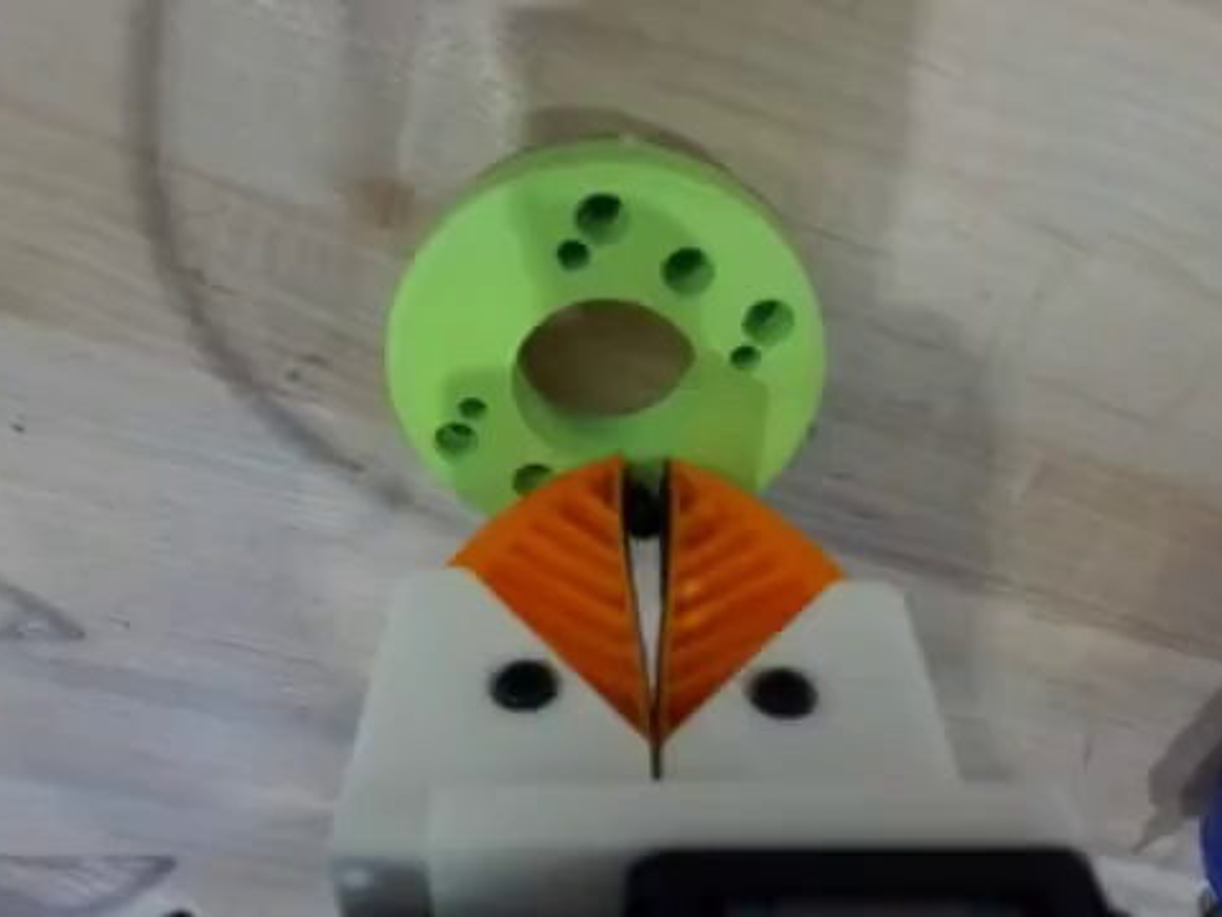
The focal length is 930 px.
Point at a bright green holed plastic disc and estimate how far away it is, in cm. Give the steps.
Location: (604, 220)
Endpoints: (388, 342), (816, 301)
Span in the image = sqrt((816 - 388)^2 + (342 - 301)^2) = 430 px
Physical span: about 8.4 cm
Distance = focal length * physical span / span in the image = 930 * 8.4 / 430 = 18.2 cm
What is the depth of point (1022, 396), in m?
0.216
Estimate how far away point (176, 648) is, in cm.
25.4
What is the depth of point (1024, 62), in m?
0.177
